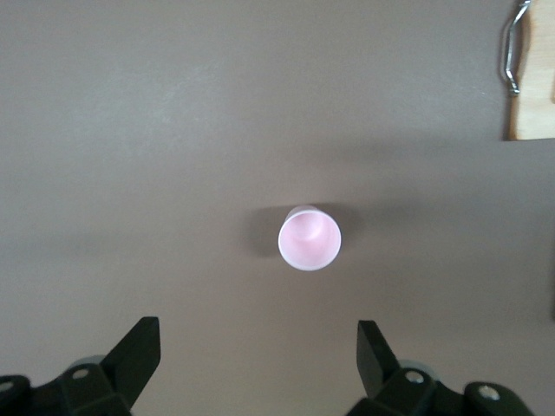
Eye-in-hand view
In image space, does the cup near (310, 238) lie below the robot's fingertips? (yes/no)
no
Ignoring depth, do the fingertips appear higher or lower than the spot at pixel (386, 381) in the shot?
higher
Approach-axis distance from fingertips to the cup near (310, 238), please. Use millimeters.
320
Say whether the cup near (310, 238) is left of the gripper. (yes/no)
no
